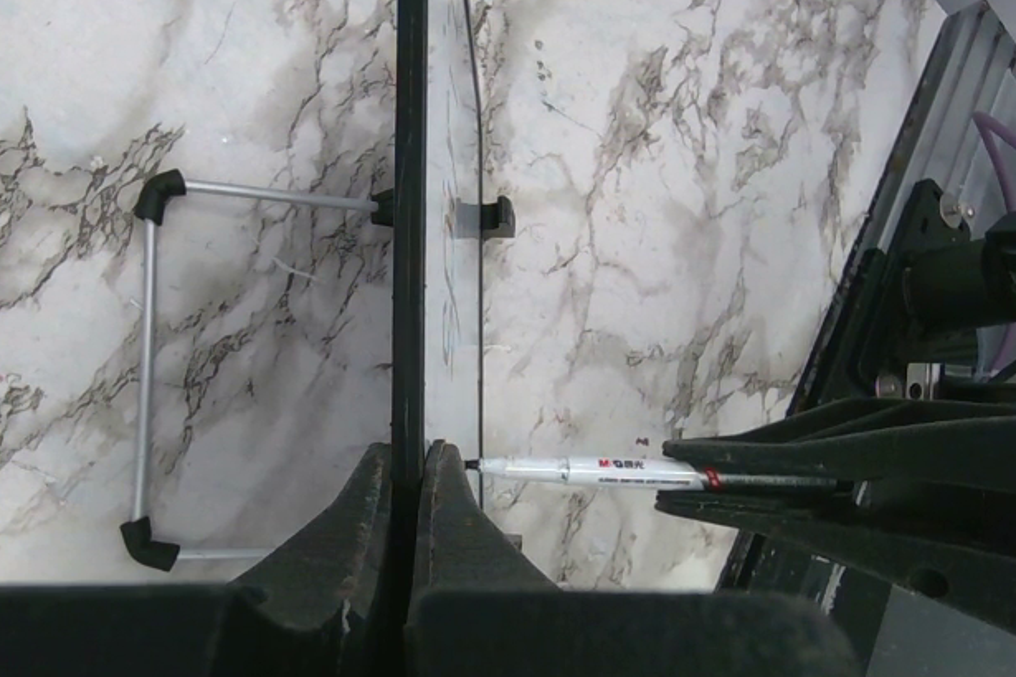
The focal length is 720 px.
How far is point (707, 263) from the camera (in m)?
0.44
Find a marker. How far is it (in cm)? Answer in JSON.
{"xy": [623, 473], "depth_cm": 23.5}
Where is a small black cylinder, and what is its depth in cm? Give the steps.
Position in the image: (954, 302)
Opposite edges: (945, 249), (965, 329)
Apparent span = √((965 − 945)² + (329 − 249)²) = 82 px
Actual span ≈ 5.8 cm
Depth = focal length × actual span / apparent span = 720 × 5.8 / 82 = 50.9 cm
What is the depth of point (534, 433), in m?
0.37
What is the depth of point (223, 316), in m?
0.30
